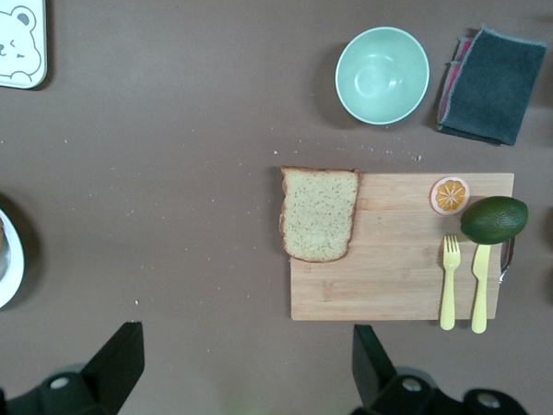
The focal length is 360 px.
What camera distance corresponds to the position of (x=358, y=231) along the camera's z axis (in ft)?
1.791

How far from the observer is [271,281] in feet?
1.913

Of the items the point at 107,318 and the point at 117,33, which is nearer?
the point at 117,33

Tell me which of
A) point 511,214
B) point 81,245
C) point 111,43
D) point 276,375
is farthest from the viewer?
point 276,375

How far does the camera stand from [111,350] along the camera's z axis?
0.125 metres

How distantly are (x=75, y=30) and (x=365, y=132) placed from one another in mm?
444

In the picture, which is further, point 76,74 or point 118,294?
point 118,294

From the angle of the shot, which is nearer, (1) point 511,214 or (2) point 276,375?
(1) point 511,214

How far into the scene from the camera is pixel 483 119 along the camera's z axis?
0.497 m

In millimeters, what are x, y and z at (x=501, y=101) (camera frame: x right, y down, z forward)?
(314, -147, 492)

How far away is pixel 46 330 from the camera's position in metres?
0.615

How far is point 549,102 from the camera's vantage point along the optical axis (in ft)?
1.664

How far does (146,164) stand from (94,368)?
0.467 m

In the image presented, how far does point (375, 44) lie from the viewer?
46.6 cm

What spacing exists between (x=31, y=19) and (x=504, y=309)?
84.4 centimetres

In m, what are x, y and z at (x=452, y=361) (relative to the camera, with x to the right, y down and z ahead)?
(0.300, 0.263, 0.605)

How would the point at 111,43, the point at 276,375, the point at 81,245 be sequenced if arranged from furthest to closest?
the point at 276,375, the point at 81,245, the point at 111,43

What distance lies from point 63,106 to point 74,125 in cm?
3.2

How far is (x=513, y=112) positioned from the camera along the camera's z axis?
1.626 ft

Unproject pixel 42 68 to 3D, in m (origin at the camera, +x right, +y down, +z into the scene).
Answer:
(-0.340, -0.202, 0.510)

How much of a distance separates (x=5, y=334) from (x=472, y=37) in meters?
0.884

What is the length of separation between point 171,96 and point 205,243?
22.9cm

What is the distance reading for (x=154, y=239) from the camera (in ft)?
1.875
